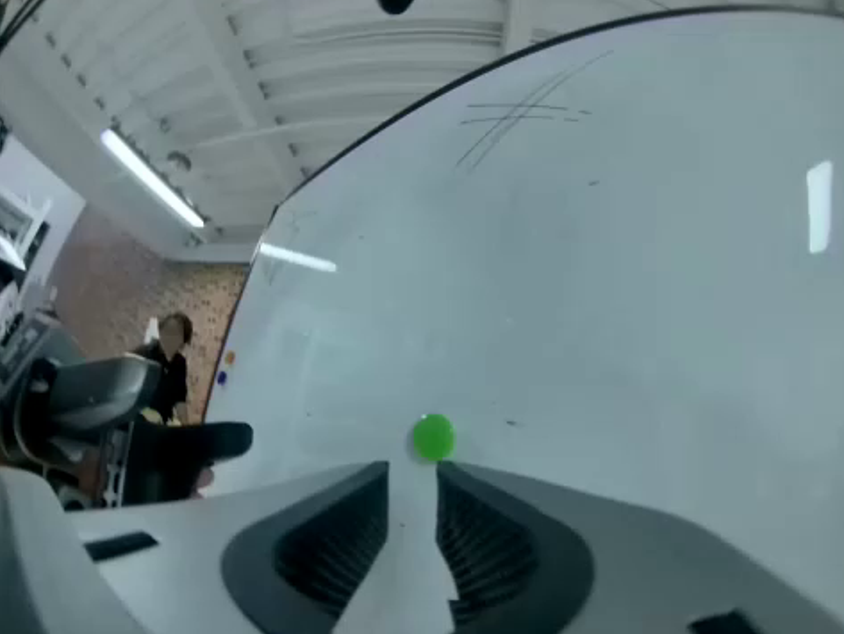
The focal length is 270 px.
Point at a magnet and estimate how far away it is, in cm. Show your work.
Location: (432, 440)
Opposite edges: (432, 415), (432, 461)
Span in pixels = 461 - 415 = 46 px
Actual span ≈ 3.2 cm
Distance from the camera = focal length * actual span / span in pixels = 270 * 3.2 / 46 = 18.8 cm
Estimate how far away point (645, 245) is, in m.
0.133
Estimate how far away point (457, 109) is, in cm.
29.7
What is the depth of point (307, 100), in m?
1.372
